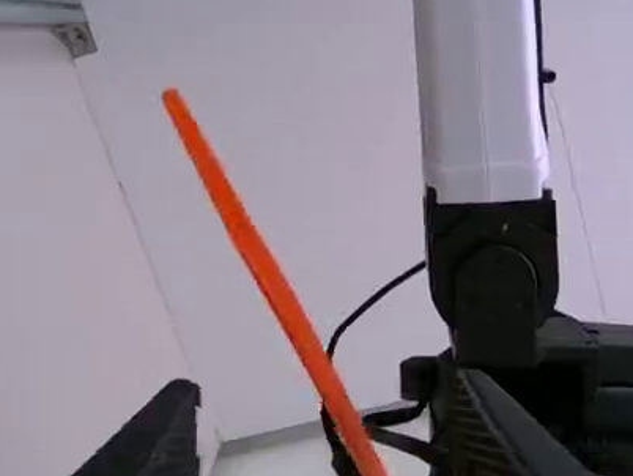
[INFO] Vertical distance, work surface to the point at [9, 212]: 0.0 inches
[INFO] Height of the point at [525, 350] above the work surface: 16.8 inches
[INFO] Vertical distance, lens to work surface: 15.8 inches
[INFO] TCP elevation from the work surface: 14.9 inches
